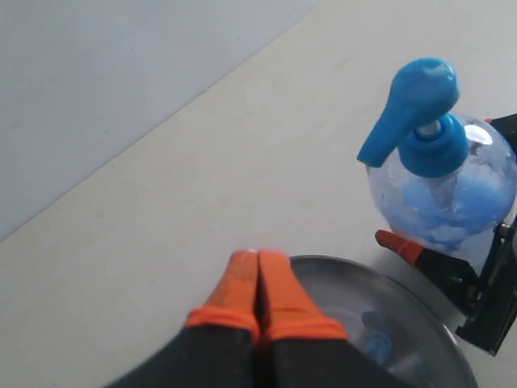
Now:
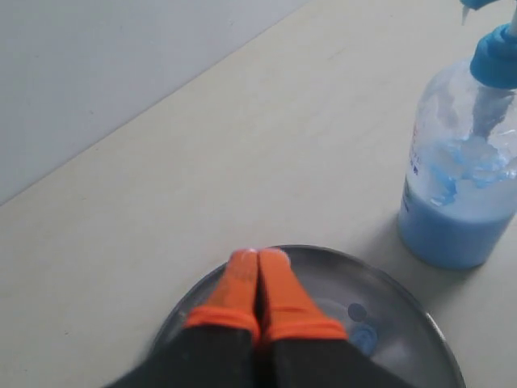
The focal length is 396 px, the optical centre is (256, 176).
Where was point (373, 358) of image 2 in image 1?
[389, 365]
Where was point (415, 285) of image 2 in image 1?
[427, 292]
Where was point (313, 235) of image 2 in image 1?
[325, 245]
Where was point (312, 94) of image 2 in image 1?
[318, 105]
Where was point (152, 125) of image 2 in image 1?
[163, 141]
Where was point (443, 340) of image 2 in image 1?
[455, 345]
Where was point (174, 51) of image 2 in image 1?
[183, 69]
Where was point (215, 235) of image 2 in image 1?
[229, 248]
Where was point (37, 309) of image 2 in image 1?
[61, 326]
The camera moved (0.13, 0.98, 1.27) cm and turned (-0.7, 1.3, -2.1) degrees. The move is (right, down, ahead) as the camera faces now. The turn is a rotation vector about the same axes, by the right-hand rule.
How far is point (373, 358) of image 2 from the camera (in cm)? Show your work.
Match in image 1: (389, 365)
Lens distortion: small
With the camera's turn undone = (389, 365) rotated by (0.7, -1.3, 2.1) degrees = (372, 362)
Parallax in y = 362 - 358 = 4 px, too small to triangulate
Depth by eye ≈ 33.4 cm
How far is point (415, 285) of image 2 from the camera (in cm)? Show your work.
Match in image 1: (427, 292)
Lens distortion: small
With the camera's turn undone = (427, 292) rotated by (0.7, -1.3, 2.1) degrees = (412, 292)
Parallax in y = 292 - 285 = 7 px, too small to triangulate
Depth by eye ≈ 36.5 cm
